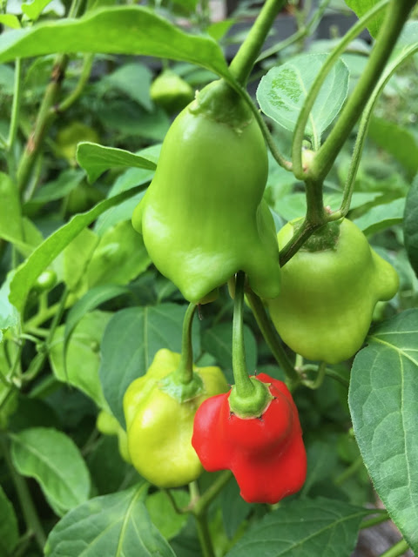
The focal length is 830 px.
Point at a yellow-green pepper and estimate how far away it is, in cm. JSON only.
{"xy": [165, 422], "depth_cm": 29.7}
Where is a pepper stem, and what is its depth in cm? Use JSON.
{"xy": [245, 385], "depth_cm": 26.0}
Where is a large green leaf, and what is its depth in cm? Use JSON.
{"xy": [56, 247], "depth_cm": 29.0}
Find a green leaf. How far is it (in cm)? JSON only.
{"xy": [303, 531], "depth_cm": 34.7}
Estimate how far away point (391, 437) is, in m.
0.260
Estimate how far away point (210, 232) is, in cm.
23.9
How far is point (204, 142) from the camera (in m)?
0.231
